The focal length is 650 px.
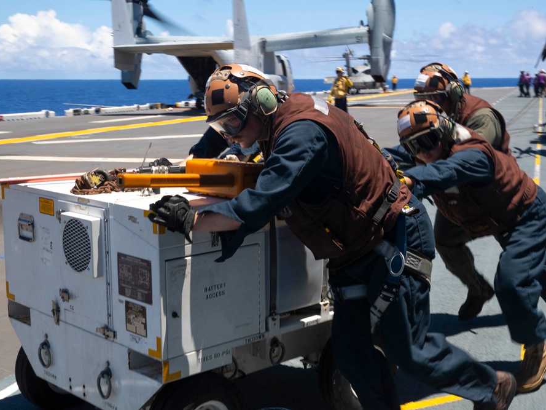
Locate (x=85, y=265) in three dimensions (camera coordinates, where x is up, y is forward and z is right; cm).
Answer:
(-30, 316, -91)

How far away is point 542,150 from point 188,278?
17316 millimetres

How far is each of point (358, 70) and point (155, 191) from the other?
161 feet

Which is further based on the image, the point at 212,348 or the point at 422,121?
the point at 422,121

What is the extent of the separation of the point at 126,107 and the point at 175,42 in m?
6.74

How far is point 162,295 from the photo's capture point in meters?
2.88

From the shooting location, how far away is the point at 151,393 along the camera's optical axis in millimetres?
2981

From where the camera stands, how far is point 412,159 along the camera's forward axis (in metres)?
4.60

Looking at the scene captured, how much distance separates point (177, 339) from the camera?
2.97m

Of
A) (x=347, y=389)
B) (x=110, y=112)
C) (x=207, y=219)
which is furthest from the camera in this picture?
(x=110, y=112)

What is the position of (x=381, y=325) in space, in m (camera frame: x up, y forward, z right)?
(-0.61, 3.32, 0.55)

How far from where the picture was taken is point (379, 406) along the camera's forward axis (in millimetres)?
3271

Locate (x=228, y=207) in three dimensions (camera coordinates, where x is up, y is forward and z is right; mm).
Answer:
(-11, 2806, -191)

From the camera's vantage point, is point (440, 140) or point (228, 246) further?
point (440, 140)

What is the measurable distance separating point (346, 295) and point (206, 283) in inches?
29.1

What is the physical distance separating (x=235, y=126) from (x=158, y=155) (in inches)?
573

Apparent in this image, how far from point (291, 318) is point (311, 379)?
1020 millimetres

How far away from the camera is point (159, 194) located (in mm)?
3356

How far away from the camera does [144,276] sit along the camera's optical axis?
2.93 meters

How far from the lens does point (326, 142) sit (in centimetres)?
290

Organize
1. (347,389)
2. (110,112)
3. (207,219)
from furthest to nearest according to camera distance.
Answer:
(110,112), (347,389), (207,219)

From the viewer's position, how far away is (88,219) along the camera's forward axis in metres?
3.10

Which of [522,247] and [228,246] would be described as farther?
[522,247]
